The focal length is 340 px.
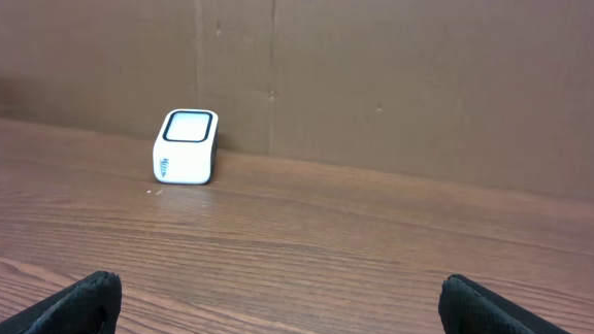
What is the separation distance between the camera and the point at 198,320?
30.0cm

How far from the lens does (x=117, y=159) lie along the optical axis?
23.30 inches

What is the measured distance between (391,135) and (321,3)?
0.249m

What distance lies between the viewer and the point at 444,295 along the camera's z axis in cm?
9.4

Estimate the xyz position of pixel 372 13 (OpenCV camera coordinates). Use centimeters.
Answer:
(11.7, -23.9, 52.5)

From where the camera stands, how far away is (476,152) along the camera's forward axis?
580 millimetres

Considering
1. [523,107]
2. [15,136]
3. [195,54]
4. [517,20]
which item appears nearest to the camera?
[517,20]

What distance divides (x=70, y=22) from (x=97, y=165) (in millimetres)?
309

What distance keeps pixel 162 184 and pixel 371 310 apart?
0.363 m

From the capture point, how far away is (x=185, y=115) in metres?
0.561

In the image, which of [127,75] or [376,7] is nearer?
[376,7]

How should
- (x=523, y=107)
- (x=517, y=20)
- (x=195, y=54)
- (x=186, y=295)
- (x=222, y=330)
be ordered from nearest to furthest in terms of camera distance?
(x=222, y=330) → (x=186, y=295) → (x=517, y=20) → (x=523, y=107) → (x=195, y=54)

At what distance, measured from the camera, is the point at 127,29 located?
61.3 centimetres

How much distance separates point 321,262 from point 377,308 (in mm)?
81

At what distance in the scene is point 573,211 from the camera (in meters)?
0.547

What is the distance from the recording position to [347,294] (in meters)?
0.344

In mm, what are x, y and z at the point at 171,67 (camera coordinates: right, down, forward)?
(-239, -190, 625)

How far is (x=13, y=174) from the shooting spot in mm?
511

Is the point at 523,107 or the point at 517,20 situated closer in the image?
the point at 517,20

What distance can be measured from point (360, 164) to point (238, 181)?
230 millimetres

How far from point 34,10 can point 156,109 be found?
0.309m

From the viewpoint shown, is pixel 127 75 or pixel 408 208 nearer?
pixel 408 208

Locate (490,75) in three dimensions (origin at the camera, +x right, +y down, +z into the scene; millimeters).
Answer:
(300, -142, 531)
